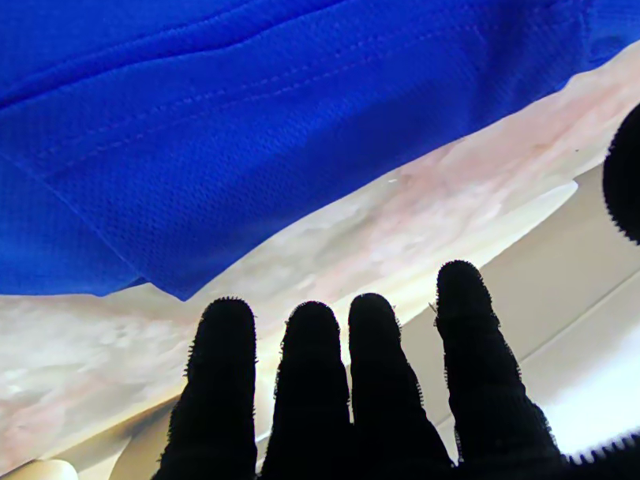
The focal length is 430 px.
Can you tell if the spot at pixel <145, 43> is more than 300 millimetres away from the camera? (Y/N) N.
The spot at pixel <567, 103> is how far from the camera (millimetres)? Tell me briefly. 194 millimetres, roughly.
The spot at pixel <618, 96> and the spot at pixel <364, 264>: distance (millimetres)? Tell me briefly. About 170 millimetres, straight-line.
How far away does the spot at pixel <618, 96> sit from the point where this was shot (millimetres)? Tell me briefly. Looks like 208 millimetres.
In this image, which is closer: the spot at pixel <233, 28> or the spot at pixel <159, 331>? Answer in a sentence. Pretty sure it's the spot at pixel <233, 28>.
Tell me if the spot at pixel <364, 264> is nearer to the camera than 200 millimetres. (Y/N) N.
